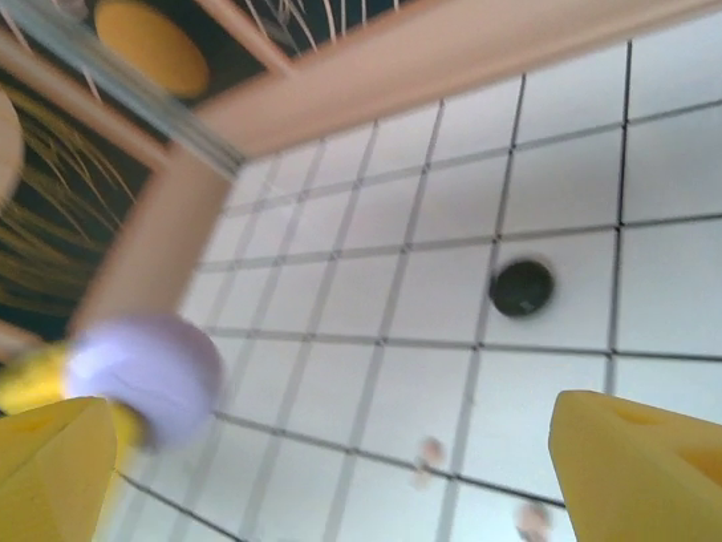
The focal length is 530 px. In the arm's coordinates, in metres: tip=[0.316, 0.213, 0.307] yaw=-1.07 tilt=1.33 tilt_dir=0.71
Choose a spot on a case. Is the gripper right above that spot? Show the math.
Case: pixel (142, 376)
Where the gripper would land: below the picture
Gap right in the picture ≈ -0.076 m
Gap up in the picture ≈ 0.038 m
Picture right, in the arm's axes = (cos(yaw), sin(yaw)) = (cos(-1.07), sin(-1.07)) = (0.480, -0.877)
Picture up, in the arm's axes = (-sin(yaw), cos(yaw)) = (0.877, 0.480)
Move = gap right × picture right + gap up × picture up = -0.076 × (0.480, -0.877) + 0.038 × (0.877, 0.480) = (-0.003, 0.085) m
Goal = tip + move = (0.316, 0.213) + (-0.003, 0.085) = (0.313, 0.298) m
Length of the move = √((-0.003)² + 0.085²) = 0.085 m
Lined up (within 0.02 m)? 0.085 ≥ 0.02, so no
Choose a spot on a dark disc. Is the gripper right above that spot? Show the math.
Dark disc: pixel (522, 286)
Where the gripper would land: below the picture
Gap right in the picture ≈ -0.028 m
Gap up in the picture ≈ 0.213 m
Picture right, in the arm's axes = (cos(yaw), sin(yaw)) = (cos(-1.07), sin(-1.07)) = (0.480, -0.877)
Picture up, in the arm's axes = (-sin(yaw), cos(yaw)) = (0.877, 0.480)
Move = gap right × picture right + gap up × picture up = -0.028 × (0.480, -0.877) + 0.213 × (0.877, 0.480) = (0.173, 0.127) m
Goal = tip + move = (0.316, 0.213) + (0.173, 0.127) = (0.489, 0.340) m
Length of the move = √(0.173² + 0.127²) = 0.215 m
Lined up (within 0.02 m)? 0.215 ≥ 0.02, so no
